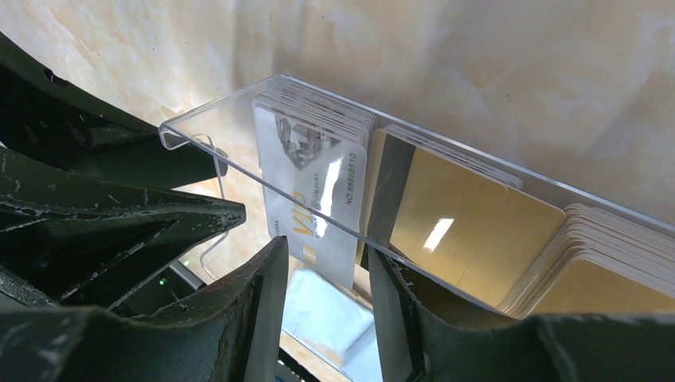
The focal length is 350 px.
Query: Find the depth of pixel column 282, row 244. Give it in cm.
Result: 13.0 centimeters
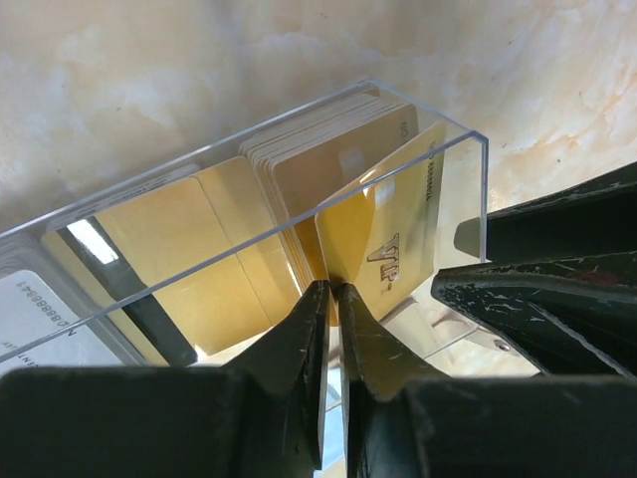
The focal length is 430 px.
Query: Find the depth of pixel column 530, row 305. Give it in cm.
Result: 12.8 centimeters
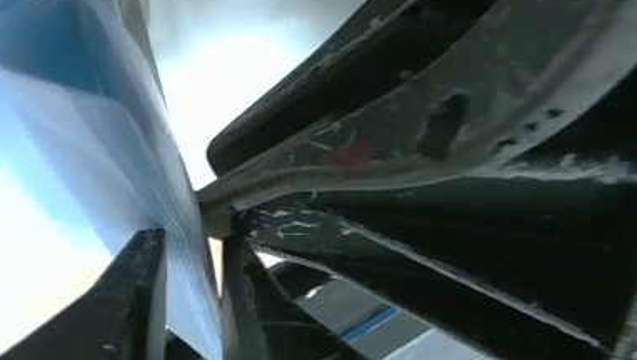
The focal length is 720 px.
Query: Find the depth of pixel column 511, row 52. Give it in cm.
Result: 7.4 centimeters
